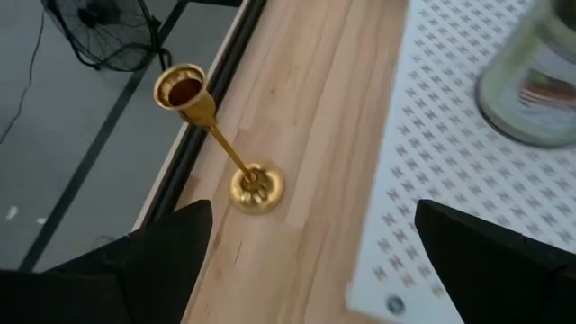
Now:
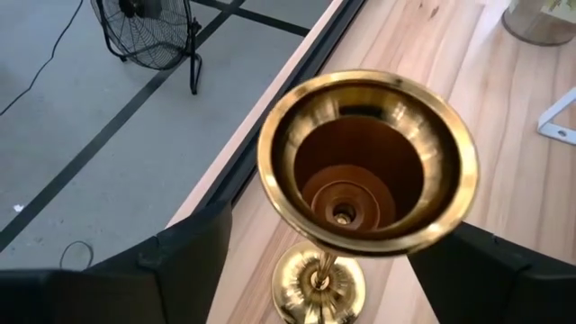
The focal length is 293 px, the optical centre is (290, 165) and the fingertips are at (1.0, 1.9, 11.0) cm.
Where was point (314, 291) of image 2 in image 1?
[250, 184]
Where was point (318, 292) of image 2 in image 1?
[252, 183]
